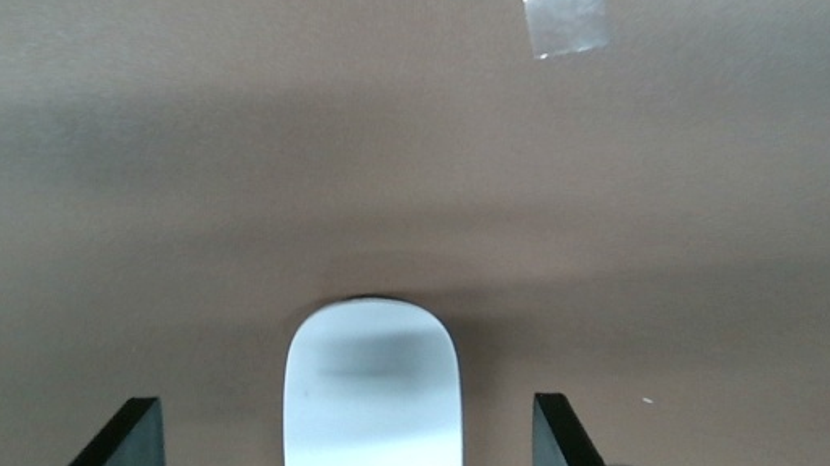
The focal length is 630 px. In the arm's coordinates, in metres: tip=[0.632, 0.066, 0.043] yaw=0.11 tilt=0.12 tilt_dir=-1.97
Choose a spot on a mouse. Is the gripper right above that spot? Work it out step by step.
Mouse: at (372, 423)
Where the gripper would land: (366, 335)
Error right in the image ≈ 0.002 m
Error up in the image ≈ -0.027 m
Image right, in the arm's axes = (cos(yaw), sin(yaw)) = (cos(0.11), sin(0.11)) = (0.994, 0.110)
Image up, in the arm's axes = (-sin(yaw), cos(yaw)) = (-0.110, 0.994)
Move = error right × image right + error up × image up = 0.002 × (0.994, 0.110) + (-0.027) × (-0.110, 0.994) = (0.005, -0.027) m
Target = tip + move = (0.632, 0.066) + (0.005, -0.027) = (0.637, 0.039) m
Length of the move = √(0.005² + (-0.027)²) = 0.027 m
Lined up (within 0.02 m)? 0.027 ≥ 0.02, so no
